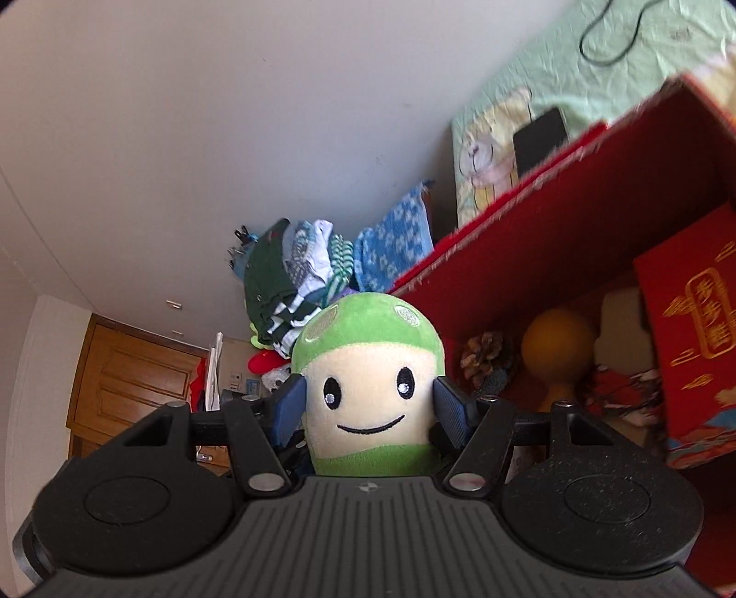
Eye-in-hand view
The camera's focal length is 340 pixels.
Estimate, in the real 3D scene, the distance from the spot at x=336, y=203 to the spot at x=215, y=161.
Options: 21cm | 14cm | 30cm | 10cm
30cm
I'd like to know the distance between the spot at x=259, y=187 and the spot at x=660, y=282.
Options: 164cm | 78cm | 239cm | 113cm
78cm
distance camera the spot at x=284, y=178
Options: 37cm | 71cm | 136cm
71cm
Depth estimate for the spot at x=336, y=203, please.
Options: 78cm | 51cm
78cm
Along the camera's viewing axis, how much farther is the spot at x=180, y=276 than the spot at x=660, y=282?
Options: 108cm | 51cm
108cm
